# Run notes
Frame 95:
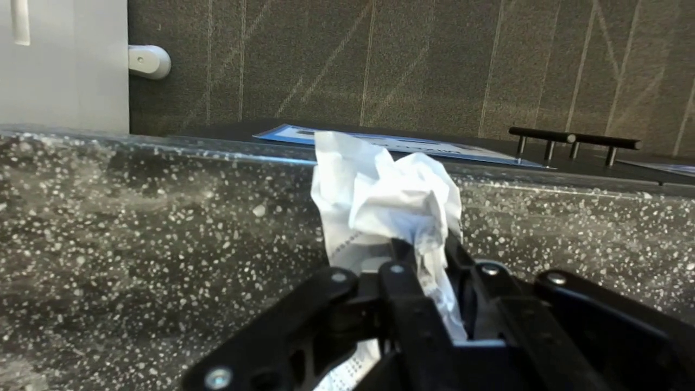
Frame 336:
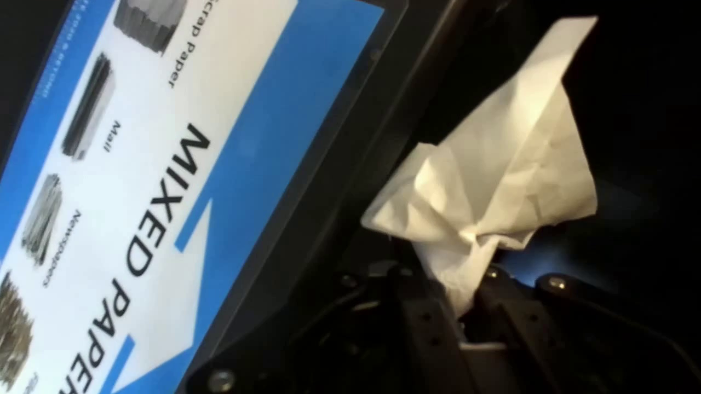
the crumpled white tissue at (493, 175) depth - 119 mm.
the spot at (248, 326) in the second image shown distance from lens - 144 mm.
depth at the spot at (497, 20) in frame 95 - 978 mm.
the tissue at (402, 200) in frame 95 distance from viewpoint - 159 mm.
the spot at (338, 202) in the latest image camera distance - 135 mm.
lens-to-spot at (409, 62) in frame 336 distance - 129 mm.
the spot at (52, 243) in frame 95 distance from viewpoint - 180 mm.
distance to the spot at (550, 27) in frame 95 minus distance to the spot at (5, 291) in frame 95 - 802 mm.
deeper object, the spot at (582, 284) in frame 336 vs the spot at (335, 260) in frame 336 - The spot at (335, 260) in frame 336.
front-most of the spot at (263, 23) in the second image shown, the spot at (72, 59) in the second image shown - The spot at (263, 23) in the second image shown.
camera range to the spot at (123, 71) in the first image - 917 mm.
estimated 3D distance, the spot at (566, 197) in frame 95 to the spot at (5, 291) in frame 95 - 262 mm.
